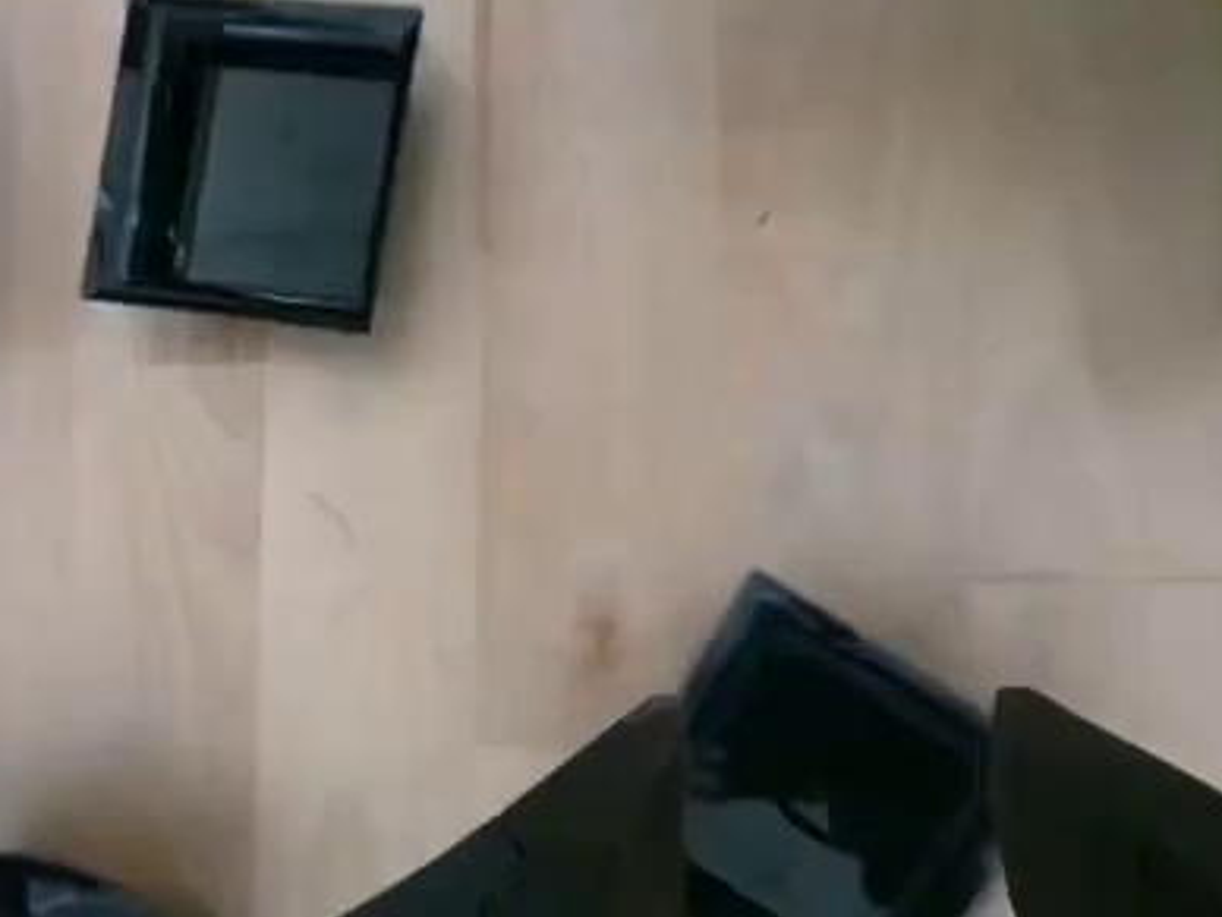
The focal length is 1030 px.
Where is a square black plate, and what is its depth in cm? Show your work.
Location: (262, 80)
Edge pixels: (111, 130), (391, 175)
Apparent size = sqrt((391 - 111)**2 + (175 - 130)**2) = 284 px
Real size ~ 5.7 cm
Depth = focal length * real size / apparent size = 1030 * 5.7 / 284 = 20.7 cm
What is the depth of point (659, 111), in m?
0.200
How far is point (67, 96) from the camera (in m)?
0.219
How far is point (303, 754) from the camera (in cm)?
20.7
